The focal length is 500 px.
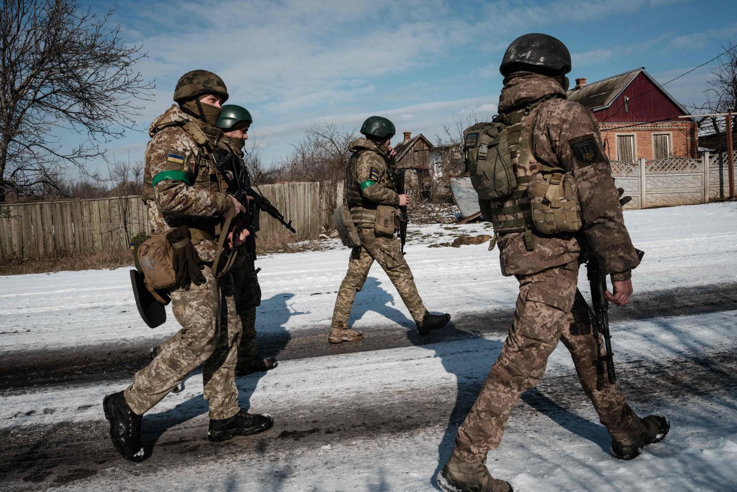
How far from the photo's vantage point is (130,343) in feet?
17.7

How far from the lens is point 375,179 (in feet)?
16.1

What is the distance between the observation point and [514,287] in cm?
678

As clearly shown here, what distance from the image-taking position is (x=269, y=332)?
555cm

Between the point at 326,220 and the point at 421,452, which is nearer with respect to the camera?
the point at 421,452

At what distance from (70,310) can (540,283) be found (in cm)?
679

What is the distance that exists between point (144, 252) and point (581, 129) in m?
2.32

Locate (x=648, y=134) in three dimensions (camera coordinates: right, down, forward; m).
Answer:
(15.22, -6.08, 27.11)

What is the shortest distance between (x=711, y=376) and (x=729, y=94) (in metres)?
28.6

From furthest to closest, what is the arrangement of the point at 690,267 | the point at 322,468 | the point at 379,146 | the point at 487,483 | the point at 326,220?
the point at 326,220, the point at 690,267, the point at 379,146, the point at 322,468, the point at 487,483

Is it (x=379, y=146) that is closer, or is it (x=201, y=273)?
(x=201, y=273)

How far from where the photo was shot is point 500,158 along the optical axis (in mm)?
2480

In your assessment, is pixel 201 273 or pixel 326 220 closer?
pixel 201 273

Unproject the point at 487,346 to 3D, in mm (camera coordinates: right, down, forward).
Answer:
(1085, 920, 4543)

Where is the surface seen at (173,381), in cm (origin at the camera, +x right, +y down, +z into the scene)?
(-115, 80, 293)

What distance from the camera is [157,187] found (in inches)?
109

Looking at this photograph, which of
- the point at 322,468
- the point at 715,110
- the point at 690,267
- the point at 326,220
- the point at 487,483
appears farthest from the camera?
the point at 715,110

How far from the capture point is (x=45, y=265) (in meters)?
12.0

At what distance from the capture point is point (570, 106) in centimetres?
228

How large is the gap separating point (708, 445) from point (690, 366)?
1.37 meters

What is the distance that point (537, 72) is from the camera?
2.48m

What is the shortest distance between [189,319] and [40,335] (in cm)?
413

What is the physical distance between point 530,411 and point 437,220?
13869mm
